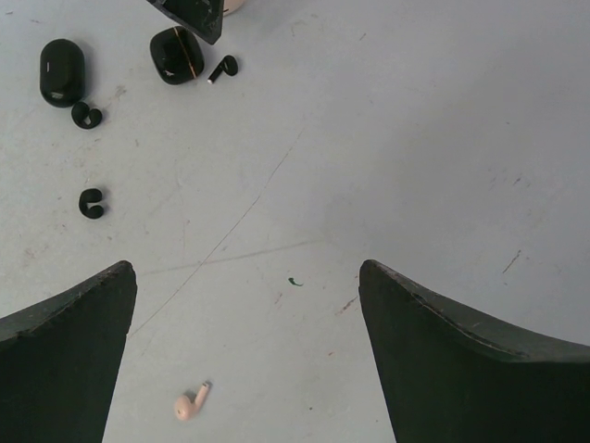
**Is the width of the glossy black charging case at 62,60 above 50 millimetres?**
No.

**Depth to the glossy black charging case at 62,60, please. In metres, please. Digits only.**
0.361

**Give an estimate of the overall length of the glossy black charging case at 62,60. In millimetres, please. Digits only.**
65

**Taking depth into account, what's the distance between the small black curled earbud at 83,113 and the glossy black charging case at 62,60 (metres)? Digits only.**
0.052

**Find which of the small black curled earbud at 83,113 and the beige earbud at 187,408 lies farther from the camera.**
small black curled earbud

